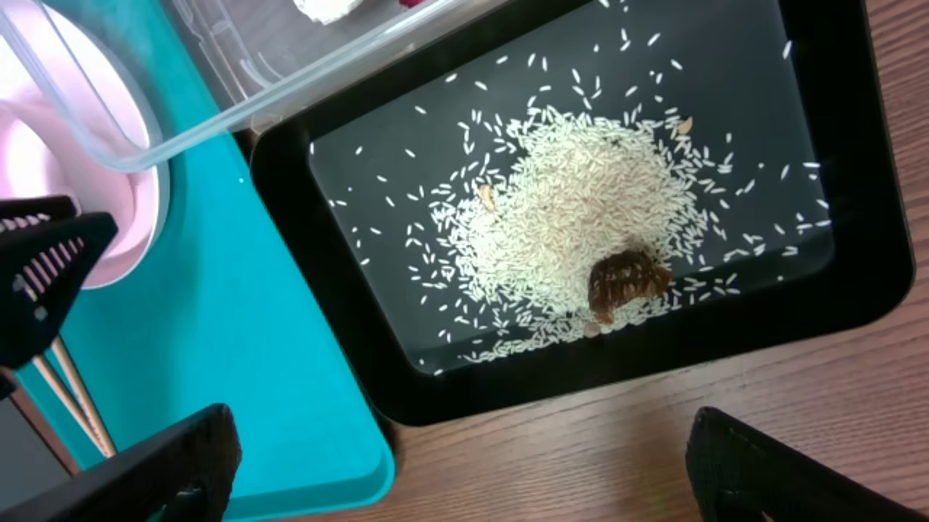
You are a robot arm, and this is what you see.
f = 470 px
(1) Would the black tray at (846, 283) remain out ahead of the end effector after it moves 300 mm forward?
Solution: No
(2) Estimate how far the black tray sits to the left or right of the gripper tips. (in mm)
Solution: 184 right
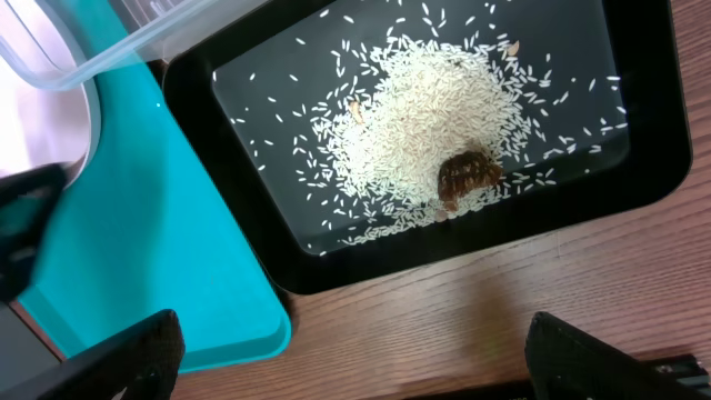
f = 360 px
(3) Would the black tray at (642, 172) remain out ahead of the end effector after it moves 70 mm forward?
Solution: Yes
(4) Estimate how far the black tray at (642, 172) sits to the left or right of the gripper tips. (in mm)
Solution: 174 right
